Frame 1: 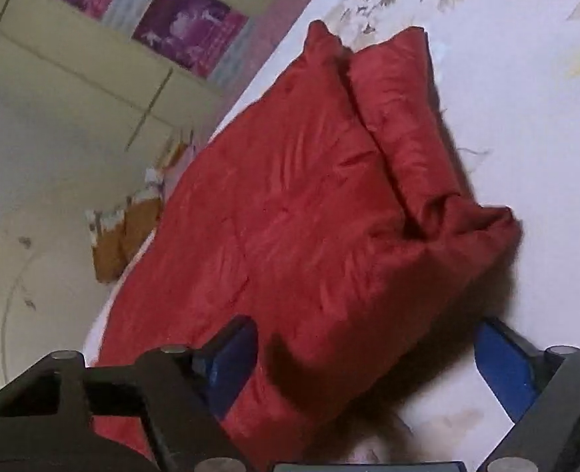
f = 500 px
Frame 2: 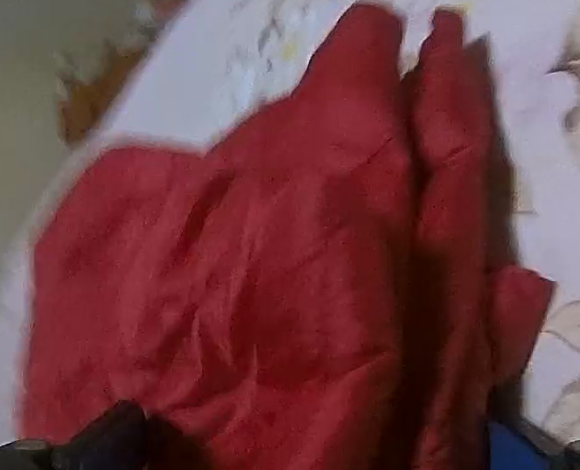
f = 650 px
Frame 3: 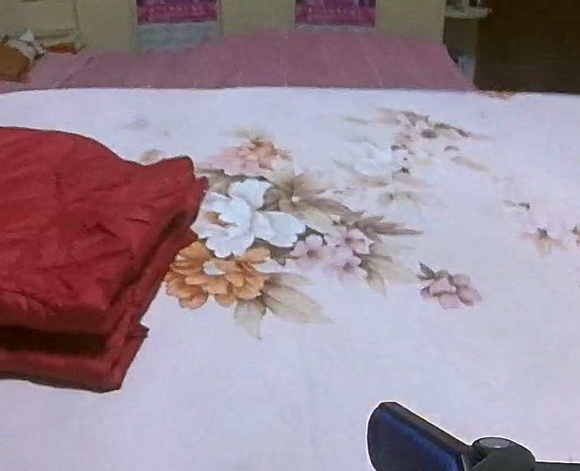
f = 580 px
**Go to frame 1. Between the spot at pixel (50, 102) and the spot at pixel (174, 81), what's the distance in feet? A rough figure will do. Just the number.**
2

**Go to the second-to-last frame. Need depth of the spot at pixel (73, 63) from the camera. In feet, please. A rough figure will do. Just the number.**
7

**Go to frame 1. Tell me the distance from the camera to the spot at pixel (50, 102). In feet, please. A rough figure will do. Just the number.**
7

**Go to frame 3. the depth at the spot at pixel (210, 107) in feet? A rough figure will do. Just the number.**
3

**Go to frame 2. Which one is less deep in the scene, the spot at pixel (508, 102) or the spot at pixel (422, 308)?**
spot at pixel (422, 308)

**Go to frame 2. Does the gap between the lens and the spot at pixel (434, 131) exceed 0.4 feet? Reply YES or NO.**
YES

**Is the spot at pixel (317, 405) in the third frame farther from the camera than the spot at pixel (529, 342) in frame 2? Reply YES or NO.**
YES

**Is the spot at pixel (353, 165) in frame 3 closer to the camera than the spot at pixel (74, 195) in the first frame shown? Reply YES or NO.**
YES

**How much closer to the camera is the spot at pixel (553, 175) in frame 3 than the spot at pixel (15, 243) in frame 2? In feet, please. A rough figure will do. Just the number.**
3

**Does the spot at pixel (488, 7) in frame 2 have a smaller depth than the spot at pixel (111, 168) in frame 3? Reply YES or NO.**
YES

